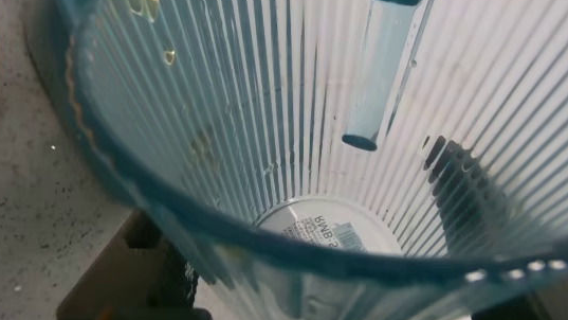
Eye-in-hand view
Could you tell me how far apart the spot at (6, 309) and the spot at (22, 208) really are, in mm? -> 52 mm
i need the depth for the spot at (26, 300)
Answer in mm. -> 188 mm, roughly.
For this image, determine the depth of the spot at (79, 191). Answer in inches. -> 8.9 in.
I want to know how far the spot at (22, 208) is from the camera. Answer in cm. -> About 19.3 cm from the camera.
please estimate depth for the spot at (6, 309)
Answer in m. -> Roughly 0.179 m.
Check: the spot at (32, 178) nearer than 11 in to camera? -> Yes
